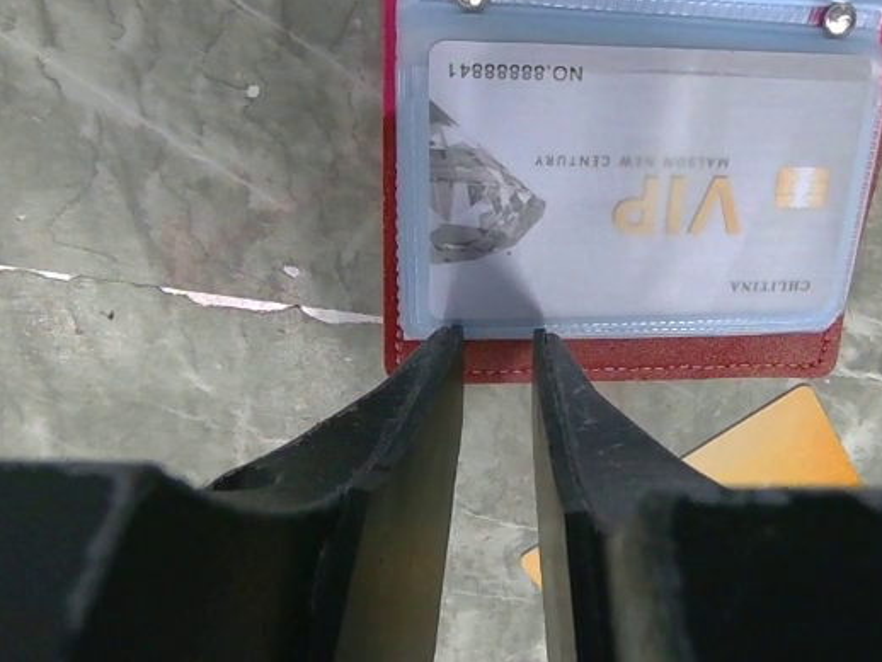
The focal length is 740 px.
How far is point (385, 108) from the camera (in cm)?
14.1
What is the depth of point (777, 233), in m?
0.153
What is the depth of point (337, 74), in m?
0.138
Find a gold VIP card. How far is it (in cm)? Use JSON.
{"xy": [647, 177], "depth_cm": 14.4}
